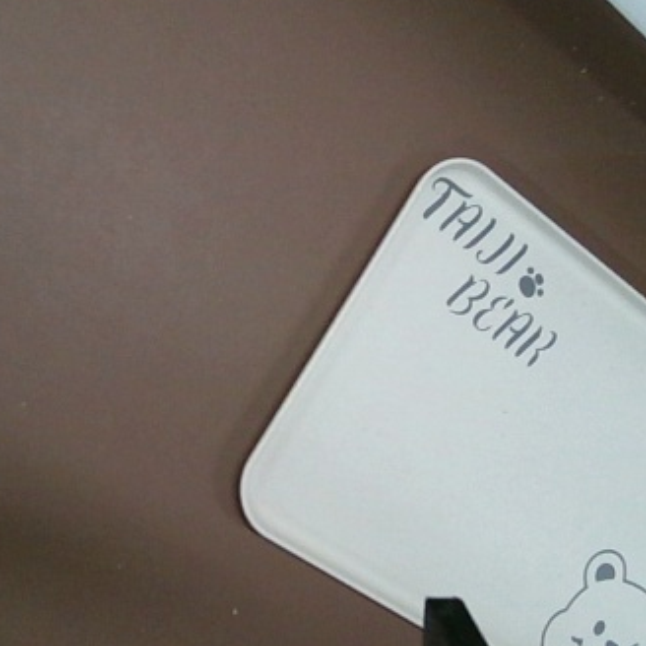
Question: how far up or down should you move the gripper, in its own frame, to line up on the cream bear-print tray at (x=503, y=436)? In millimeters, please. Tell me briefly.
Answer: Move the gripper 40 mm down.

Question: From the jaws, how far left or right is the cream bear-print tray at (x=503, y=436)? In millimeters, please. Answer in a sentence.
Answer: Compared with the fingertips, the cream bear-print tray at (x=503, y=436) sits off to the side by 177 mm to the right.

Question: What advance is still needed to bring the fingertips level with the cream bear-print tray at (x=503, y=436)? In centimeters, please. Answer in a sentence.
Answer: Along where the gripper points, the separation between its tips and the cream bear-print tray at (x=503, y=436) is 33 cm.

